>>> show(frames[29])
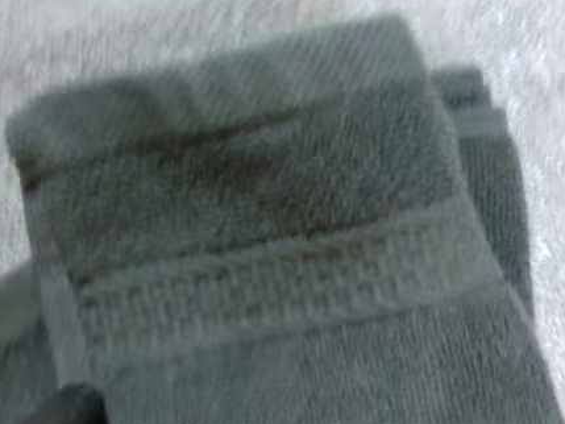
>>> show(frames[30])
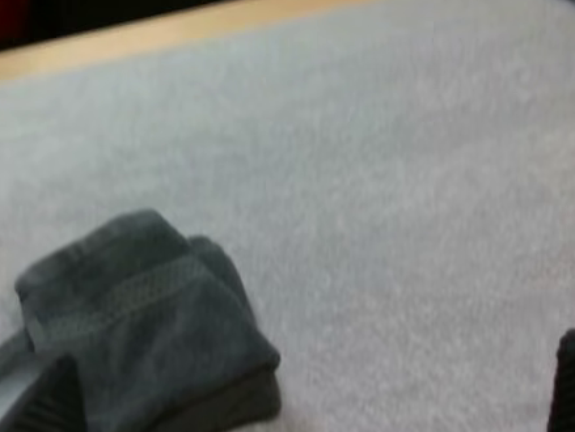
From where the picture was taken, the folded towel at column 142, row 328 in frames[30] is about 51.2 centimetres away.
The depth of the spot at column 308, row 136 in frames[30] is 68.6 centimetres.
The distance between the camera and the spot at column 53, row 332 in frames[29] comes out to 21.7 centimetres.
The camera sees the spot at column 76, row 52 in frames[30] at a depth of 81.6 centimetres.
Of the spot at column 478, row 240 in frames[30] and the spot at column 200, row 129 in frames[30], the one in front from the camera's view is the spot at column 478, row 240 in frames[30].
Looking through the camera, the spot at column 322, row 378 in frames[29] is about 21.8 centimetres away.
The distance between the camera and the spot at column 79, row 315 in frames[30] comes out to 52.5 centimetres.
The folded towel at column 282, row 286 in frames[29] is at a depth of 21.6 centimetres.
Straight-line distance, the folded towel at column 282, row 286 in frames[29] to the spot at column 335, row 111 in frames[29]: 4.9 centimetres.
